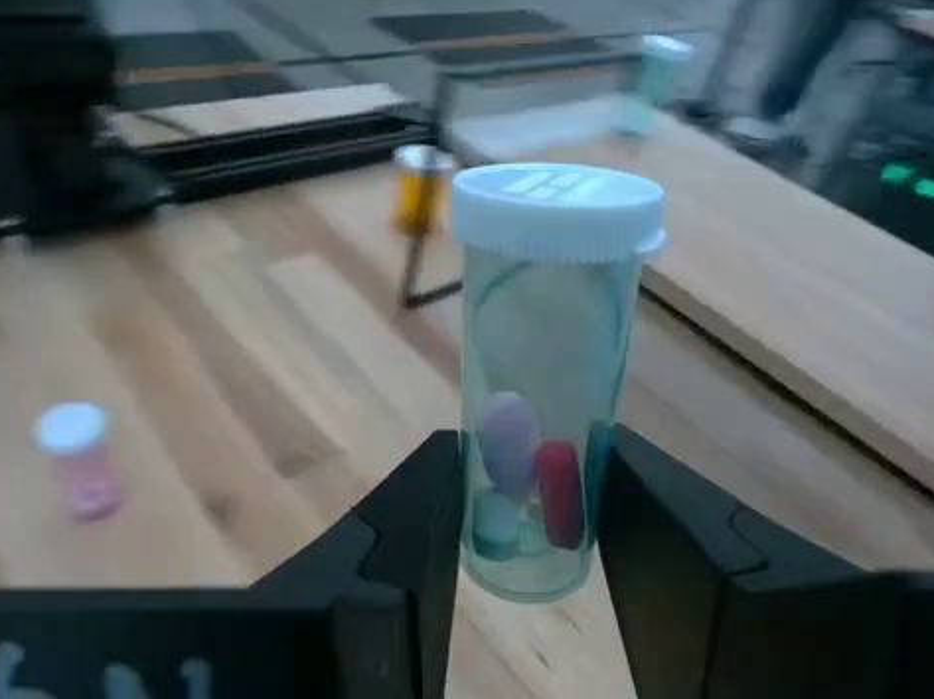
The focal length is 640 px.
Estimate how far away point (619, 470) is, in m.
0.089
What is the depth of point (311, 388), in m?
0.415
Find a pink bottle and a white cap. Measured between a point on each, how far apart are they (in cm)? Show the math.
Pink bottle: at (72, 421), depth ≈ 28.7 cm
White cap: at (573, 214), depth ≈ 7.4 cm
Offset in the image plane ≈ 19.5 cm
Depth offset = 28.7 - 7.4 = 21.3 cm
Straight-line distance = √(offset in the image plane² + depth offset²) = √(19.5² + 21.3²) = 28.9 cm
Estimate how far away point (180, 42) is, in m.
2.877
